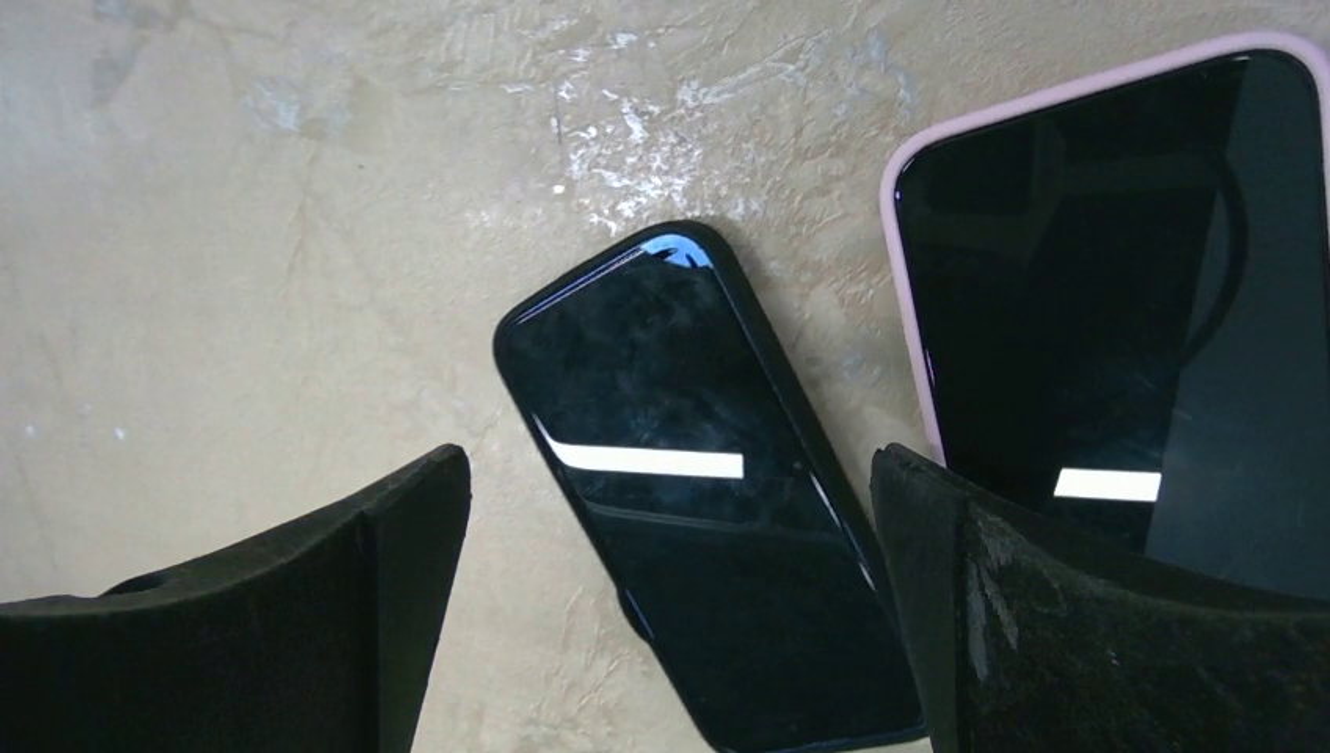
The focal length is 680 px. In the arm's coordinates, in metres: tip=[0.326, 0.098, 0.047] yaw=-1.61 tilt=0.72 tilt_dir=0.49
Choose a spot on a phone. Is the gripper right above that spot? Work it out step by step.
Phone: pixel (643, 367)
Spot straight below the gripper: (711, 421)
Offset right in the image ≈ -0.018 m
Offset up in the image ≈ 0.012 m
Image right, in the arm's axes = (cos(yaw), sin(yaw)) = (cos(-1.61), sin(-1.61)) = (-0.039, -0.999)
Image up, in the arm's axes = (-sin(yaw), cos(yaw)) = (0.999, -0.039)
Move = offset right × image right + offset up × image up = -0.018 × (-0.039, -0.999) + 0.012 × (0.999, -0.039) = (0.013, 0.018) m
Target = tip + move = (0.326, 0.098) + (0.013, 0.018) = (0.339, 0.116) m
Length of the move = √(0.013² + 0.018²) = 0.022 m
Lined up (within 0.02 m)? 0.022 ≥ 0.02, so no
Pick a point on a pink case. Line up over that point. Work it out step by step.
Pink case: pixel (1263, 40)
Spot straight below the gripper: (711, 421)
Offset right in the image ≈ 0.097 m
Offset up in the image ≈ 0.081 m
Image right, in the arm's axes = (cos(yaw), sin(yaw)) = (cos(-1.61), sin(-1.61)) = (-0.039, -0.999)
Image up, in the arm's axes = (-sin(yaw), cos(yaw)) = (0.999, -0.039)
Move = offset right × image right + offset up × image up = 0.097 × (-0.039, -0.999) + 0.081 × (0.999, -0.039) = (0.077, -0.100) m
Target = tip + move = (0.326, 0.098) + (0.077, -0.100) = (0.403, -0.002) m
Length of the move = √(0.077² + (-0.100)²) = 0.126 m
Lined up before the move (within 0.02 m)? 0.126 ≥ 0.02, so no
